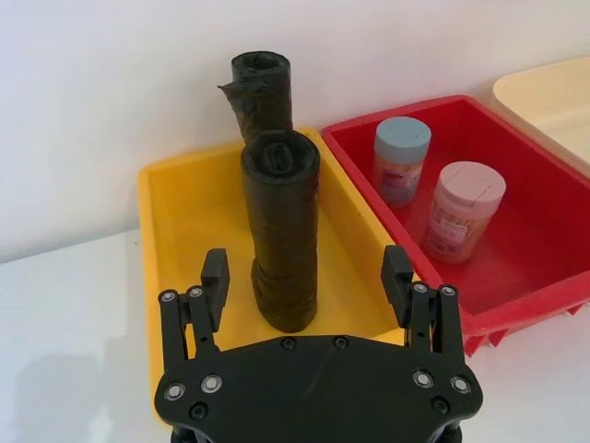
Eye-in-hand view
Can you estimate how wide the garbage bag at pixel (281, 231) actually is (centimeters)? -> 3.9 cm
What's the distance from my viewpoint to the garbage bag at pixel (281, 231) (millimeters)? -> 203 mm
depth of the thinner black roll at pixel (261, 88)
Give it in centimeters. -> 26.3 cm
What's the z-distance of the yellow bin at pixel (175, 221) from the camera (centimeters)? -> 38.6 cm
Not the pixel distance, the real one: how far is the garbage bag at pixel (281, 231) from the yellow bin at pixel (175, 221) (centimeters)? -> 21.8 cm
